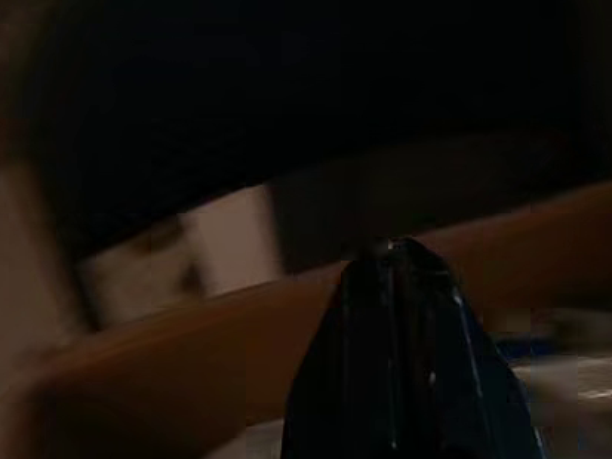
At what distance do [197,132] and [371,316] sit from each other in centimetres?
30.7

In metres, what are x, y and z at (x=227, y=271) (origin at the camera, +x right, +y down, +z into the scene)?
(-0.106, 0.057, 0.844)

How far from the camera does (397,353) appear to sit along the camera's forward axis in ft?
0.260

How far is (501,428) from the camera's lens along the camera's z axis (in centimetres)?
6.7

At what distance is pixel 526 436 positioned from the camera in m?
0.067

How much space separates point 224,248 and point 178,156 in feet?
1.458

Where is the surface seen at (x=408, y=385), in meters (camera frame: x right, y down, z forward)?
(0.013, 0.019, 0.076)

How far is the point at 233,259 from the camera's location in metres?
0.823

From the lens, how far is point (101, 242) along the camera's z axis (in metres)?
0.367

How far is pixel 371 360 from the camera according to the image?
0.255ft

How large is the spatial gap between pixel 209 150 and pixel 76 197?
82 mm

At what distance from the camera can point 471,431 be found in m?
0.067

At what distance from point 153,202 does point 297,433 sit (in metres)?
0.321

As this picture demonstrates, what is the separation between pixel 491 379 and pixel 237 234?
2.384ft

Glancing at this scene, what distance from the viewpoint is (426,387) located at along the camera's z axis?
0.237 ft

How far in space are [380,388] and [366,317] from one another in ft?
0.038

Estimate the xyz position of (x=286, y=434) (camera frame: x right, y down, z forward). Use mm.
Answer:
(-2, 25, 76)

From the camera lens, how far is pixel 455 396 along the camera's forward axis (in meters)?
0.070
